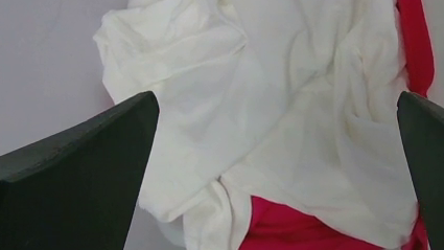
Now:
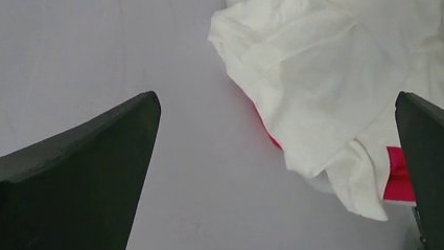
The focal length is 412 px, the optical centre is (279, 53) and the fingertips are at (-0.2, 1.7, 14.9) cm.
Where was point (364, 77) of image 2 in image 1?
[240, 106]
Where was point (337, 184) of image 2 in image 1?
[190, 234]
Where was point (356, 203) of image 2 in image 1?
out of view
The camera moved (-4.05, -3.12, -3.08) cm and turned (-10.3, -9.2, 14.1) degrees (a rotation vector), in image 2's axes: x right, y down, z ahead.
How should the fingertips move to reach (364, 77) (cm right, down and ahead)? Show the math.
Match in image 1: (240, 106)
Lens distortion: small
Corrected for the turn = (240, 106) rotated by (10.3, 9.2, -14.1) degrees = (311, 32)
Parallax in x = 311 − 364 = -53 px
Pixels from centre = 311 − 279 = 32 px
Depth = (focal length × move right − pixels from centre × move ahead) ÷ parallax = (412 × (-4.05) − 32 × (-3.08)) ÷ (-53) = (-1668.6 − (-98.56)) ÷ (-53) = -1570.04 ÷ (-53) = 29.6 cm
Right of the camera = (x − centre x) × depth ÷ focal length = (364 − 279) × 29.6 ÷ 412 = 6.1 cm
Down from the camera = (y − centre y) × depth ÷ focal length = (77 − 53) × 29.6 ÷ 412 = 1.7 cm
From the fingertips = (right, down, depth) − fingertips = (6.1, 1.7, 29.6) − (-0.2, 1.7, 14.9) = (6.3, 0.0, 14.7) cm
Between the fingers? no
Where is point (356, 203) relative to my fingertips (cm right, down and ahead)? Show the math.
Match in image 1: out of view, so can't triangulate
Depth ≈ 35.1 cm
Right of the camera = (x − centre x) × depth ÷ focal length = (356 − 279) × 35.1 ÷ 412 = 6.6 cm
Down from the camera = (y − centre y) × depth ÷ focal length = (203 − 53) × 35.1 ÷ 412 = 12.8 cm
From the fingertips = (right, down, depth) − fingertips = (6.6, 12.8, 35.1) − (-0.2, 1.7, 14.9) = (6.8, 11.1, 20.2) cm
Between the fingers? no
